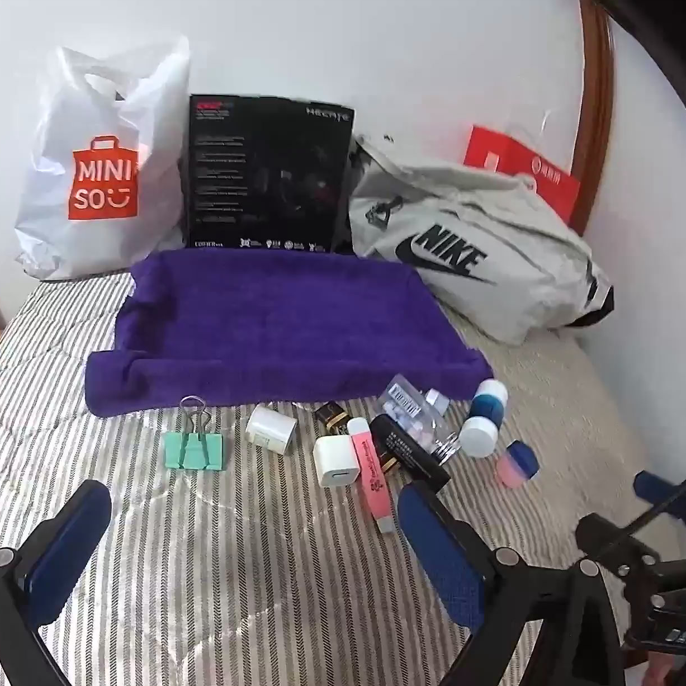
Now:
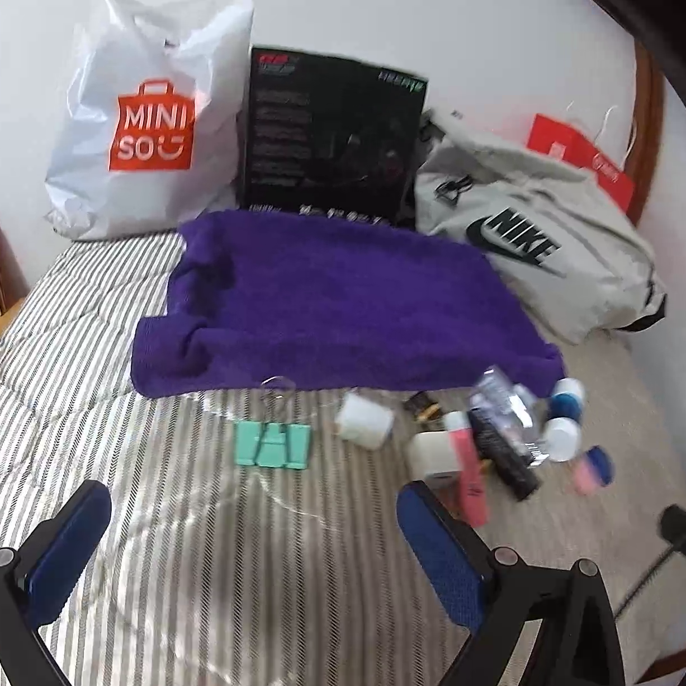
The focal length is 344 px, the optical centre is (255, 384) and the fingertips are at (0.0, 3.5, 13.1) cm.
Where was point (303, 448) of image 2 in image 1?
[219, 453]
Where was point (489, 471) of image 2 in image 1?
[395, 468]
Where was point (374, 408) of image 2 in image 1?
[280, 418]
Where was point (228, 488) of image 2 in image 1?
[160, 487]
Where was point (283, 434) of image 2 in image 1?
[201, 442]
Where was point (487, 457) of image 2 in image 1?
[393, 456]
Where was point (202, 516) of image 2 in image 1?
[139, 510]
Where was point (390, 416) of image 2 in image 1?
[293, 424]
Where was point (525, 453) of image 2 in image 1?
[435, 451]
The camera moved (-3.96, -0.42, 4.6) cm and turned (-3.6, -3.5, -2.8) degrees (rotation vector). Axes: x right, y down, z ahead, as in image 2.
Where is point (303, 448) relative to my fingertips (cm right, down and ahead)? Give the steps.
Same point in image 1: (219, 453)
Lens distortion: small
Without the rotation = (219, 453) rotated by (3.6, 3.5, 2.8) degrees = (238, 429)
Disparity in x = 238 − 303 = -65 px
Pixels from centre = 238 − 255 = -17 px
Depth = (focal length × move right − pixels from centre × move ahead) / disparity = (344 × (-3.96) − (-17) × 4.6) / (-65) = (-1362.24 − (-78.2)) / (-65) = -1284.04 / (-65) = 19.8 cm
Right of the camera = (x − centre x) × depth / focal length = (303 − 255) × 19.8 / 344 = 2.8 cm
Down from the camera = (y − centre y) × depth / focal length = (448 − 384) × 19.8 / 344 = 3.7 cm
From the fingertips = (right, down, depth) − fingertips = (2.8, 3.7, 19.8) − (0.0, 3.5, 13.1) = (2.8, 0.2, 6.7) cm
Is that point where the fingertips would close? no
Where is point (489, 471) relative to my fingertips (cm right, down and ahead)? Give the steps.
Same point in image 1: (395, 468)
Lens distortion: too large to triangulate
Depth ≈ 19.0 cm
Right of the camera ≈ 16.0 cm
Down from the camera ≈ 6.0 cm
From the fingertips = (right, down, depth) − fingertips = (16.0, 6.0, 19.0) − (0.0, 3.5, 13.1) = (16.0, 2.5, 5.9) cm
Is that point where the fingertips would close? no
